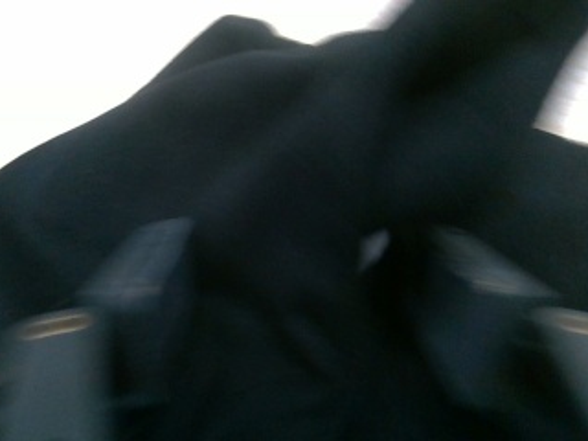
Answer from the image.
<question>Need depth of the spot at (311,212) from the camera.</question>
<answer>11.5 cm</answer>
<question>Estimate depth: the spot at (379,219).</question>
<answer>11.4 cm</answer>
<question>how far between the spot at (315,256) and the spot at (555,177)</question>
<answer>7.4 cm</answer>
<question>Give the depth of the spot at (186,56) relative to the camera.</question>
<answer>17.5 cm</answer>
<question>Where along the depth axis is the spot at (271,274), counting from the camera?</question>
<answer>10.7 cm</answer>
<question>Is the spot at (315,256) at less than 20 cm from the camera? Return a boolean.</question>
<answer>true</answer>
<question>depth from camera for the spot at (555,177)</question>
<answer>12.2 cm</answer>
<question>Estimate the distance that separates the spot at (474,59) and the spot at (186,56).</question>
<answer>11.7 cm</answer>
